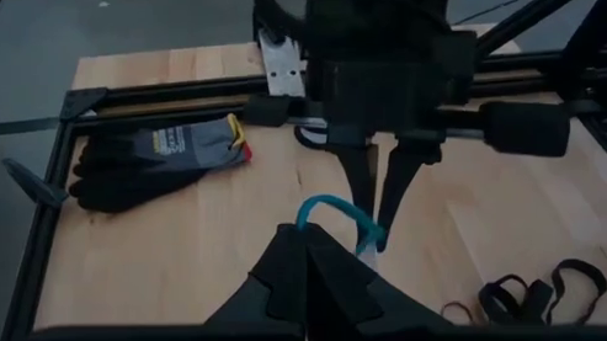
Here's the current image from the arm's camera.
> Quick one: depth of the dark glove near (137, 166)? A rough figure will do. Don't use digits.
Five hundred three millimetres.
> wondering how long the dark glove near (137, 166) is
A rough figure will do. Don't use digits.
Two hundred fourteen millimetres.
